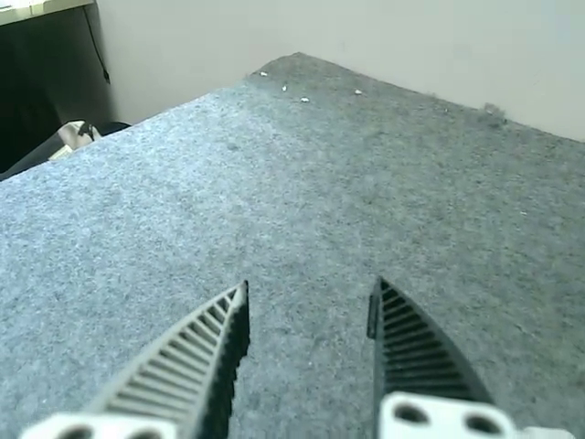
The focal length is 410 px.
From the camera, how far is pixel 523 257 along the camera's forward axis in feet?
0.985

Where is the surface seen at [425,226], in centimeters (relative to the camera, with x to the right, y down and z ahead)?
(10.6, 0.4, 32.6)

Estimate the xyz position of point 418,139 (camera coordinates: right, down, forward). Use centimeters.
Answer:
(13.0, -8.3, 42.2)

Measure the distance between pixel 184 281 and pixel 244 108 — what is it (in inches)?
10.20

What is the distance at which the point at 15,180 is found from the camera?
1.262 ft

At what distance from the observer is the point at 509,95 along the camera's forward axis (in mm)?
442

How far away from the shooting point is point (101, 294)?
0.284 m

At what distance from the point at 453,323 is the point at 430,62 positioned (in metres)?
0.341

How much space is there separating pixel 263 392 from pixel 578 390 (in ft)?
0.571

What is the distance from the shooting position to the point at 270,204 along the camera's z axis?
0.351 m

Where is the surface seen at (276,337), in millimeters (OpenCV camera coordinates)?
(-9, 72, 257)

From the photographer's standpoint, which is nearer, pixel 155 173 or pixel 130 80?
pixel 155 173

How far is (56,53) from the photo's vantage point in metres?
1.064

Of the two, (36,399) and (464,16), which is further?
(464,16)

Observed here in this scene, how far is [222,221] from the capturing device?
0.337 m

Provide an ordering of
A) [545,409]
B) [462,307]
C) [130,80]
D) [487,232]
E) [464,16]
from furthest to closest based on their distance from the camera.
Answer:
[130,80]
[464,16]
[487,232]
[462,307]
[545,409]

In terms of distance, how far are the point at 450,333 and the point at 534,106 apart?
30.2 centimetres

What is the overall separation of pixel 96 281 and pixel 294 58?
42.6 centimetres

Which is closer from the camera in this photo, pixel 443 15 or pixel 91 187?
pixel 91 187

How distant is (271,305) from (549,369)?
0.168 m

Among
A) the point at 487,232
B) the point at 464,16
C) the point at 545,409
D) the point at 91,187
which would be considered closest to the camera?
the point at 545,409

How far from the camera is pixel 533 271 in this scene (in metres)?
0.290

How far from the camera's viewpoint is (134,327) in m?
0.264
